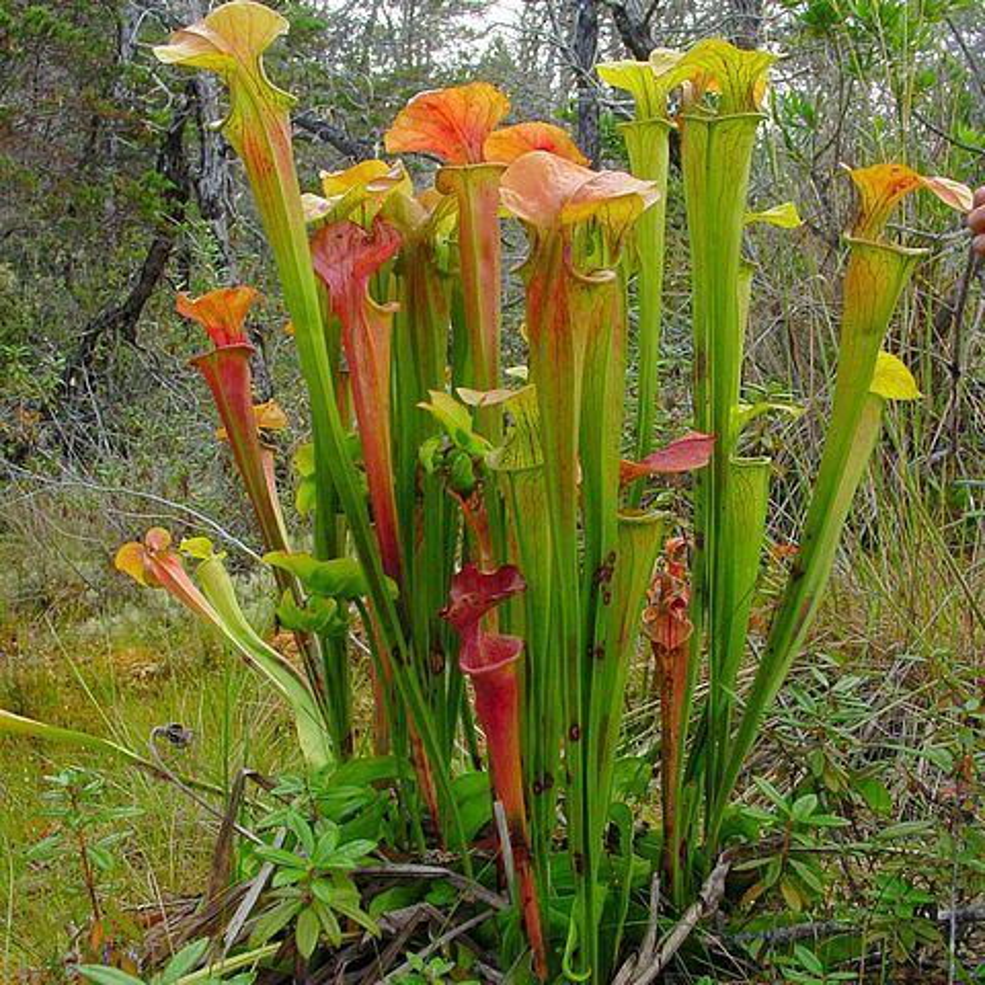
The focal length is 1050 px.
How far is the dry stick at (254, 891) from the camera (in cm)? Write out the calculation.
Endpoints: (286, 830), (222, 953)
Physical size ≈ 10.1 cm
Apparent size = sqrt((286 - 222)^2 + (953 - 830)^2) = 139 px
Depth = focal length * physical size / apparent size = 1050 * 10.1 / 139 = 76.3 cm
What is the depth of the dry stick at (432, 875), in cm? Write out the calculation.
Endpoints: (355, 869), (507, 904)
Physical size ≈ 11.4 cm
Apparent size = sqrt((507 - 355)^2 + (904 - 869)^2) = 156 px
Depth = focal length * physical size / apparent size = 1050 * 11.4 / 156 = 76.7 cm
